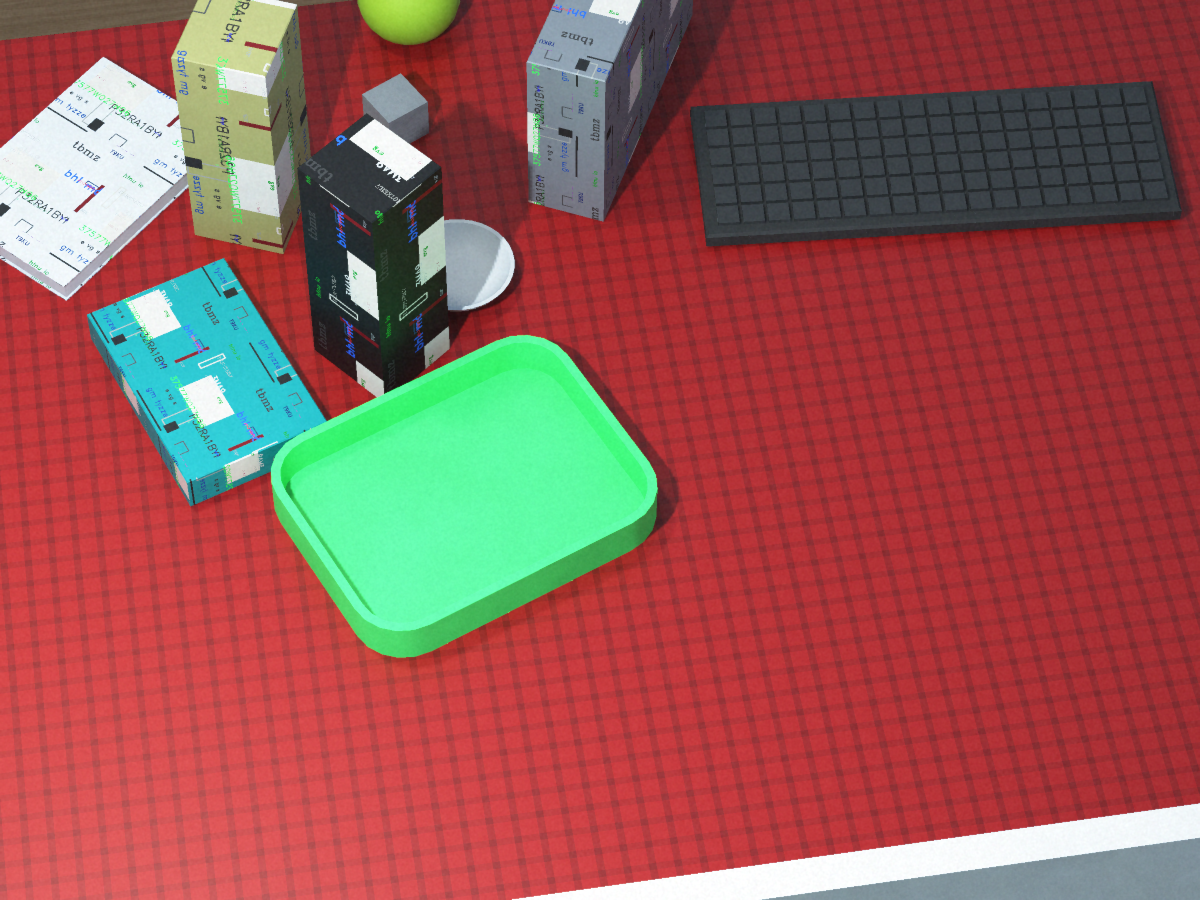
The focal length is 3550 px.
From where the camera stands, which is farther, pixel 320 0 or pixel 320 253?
pixel 320 0

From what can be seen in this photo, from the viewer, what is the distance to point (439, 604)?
8.085 ft

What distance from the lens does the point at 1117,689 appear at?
243.1 cm

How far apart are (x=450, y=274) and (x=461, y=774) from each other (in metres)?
0.426

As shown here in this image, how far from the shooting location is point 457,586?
2.473m

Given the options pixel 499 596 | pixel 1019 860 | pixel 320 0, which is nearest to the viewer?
pixel 1019 860

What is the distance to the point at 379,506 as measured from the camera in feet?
8.242

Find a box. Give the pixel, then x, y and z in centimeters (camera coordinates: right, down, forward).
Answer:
[204,379], at (-28.3, -5.0, 254.3)

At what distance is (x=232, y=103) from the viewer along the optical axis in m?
2.521

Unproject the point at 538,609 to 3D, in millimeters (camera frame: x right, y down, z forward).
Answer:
(-43, 111, 2466)

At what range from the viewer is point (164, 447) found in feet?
8.243

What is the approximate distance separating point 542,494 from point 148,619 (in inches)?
11.47

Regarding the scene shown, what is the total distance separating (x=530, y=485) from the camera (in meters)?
2.524

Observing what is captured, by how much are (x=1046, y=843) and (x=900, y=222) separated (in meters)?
0.872

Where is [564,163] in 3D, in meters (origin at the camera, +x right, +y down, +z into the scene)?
(-0.026, -0.212, 2.629)

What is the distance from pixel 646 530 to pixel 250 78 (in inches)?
16.61

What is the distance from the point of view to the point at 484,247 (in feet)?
8.670

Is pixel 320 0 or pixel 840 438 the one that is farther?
pixel 320 0
